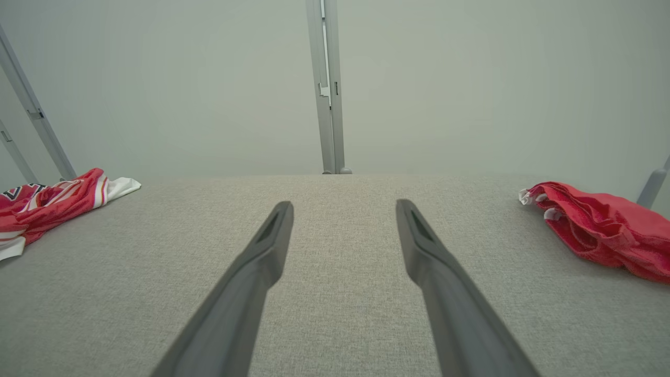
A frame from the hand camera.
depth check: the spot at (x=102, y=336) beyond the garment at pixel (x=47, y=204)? No.
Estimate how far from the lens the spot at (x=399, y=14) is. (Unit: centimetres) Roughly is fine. 64 centimetres.
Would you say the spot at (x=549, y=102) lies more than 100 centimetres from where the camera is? No.
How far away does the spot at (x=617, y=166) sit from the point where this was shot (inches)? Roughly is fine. 28 inches.
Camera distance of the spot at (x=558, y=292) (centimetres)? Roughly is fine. 24 centimetres.
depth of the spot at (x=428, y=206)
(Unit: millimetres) 374 millimetres.
